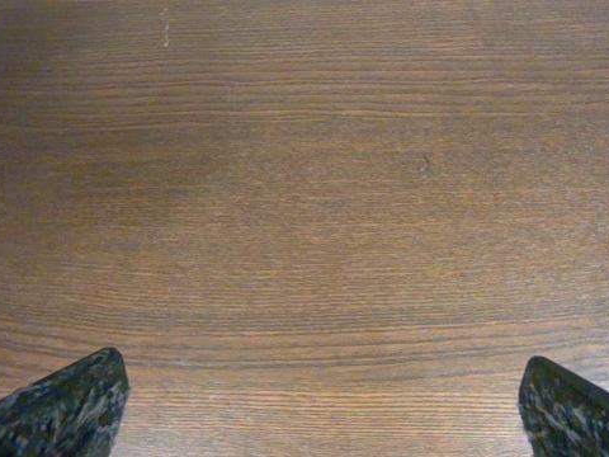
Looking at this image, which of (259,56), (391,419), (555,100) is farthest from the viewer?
(259,56)

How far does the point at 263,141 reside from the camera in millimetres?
285

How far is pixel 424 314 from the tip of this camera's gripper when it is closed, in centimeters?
16.9

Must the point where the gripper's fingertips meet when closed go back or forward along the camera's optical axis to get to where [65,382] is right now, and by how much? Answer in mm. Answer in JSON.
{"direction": "back", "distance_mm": 19}

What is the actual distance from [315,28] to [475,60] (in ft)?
0.379

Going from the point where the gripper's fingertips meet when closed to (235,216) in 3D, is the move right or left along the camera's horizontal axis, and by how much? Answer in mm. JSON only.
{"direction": "left", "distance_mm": 51}

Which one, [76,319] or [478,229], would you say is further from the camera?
[76,319]

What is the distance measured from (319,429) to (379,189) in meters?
0.152

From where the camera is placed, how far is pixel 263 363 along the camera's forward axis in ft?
0.837

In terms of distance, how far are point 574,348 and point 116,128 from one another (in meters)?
0.334

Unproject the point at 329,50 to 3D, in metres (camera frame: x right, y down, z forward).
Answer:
(0.018, -0.127, 0.292)

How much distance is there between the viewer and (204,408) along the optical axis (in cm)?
25.5

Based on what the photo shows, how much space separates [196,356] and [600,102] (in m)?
0.311

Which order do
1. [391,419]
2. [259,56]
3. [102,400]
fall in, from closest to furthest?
[102,400]
[391,419]
[259,56]

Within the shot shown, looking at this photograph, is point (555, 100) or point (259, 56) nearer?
point (555, 100)

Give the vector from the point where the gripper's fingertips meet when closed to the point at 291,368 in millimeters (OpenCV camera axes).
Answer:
(-13, 52, 157)

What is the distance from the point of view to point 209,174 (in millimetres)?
285

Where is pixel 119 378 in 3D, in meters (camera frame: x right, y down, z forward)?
(-0.041, 0.033, 0.094)

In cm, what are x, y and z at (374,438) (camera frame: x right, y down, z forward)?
(4.1, 12.3, 23.8)

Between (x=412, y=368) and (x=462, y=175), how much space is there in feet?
0.413

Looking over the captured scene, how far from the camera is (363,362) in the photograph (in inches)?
9.74

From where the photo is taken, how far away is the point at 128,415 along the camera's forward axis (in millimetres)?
260

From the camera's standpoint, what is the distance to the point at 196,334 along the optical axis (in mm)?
264

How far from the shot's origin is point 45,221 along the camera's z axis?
0.964ft

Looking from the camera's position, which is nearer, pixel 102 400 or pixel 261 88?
pixel 102 400

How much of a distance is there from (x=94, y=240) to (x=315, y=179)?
6.08 inches

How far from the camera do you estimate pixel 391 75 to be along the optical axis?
11.12 inches
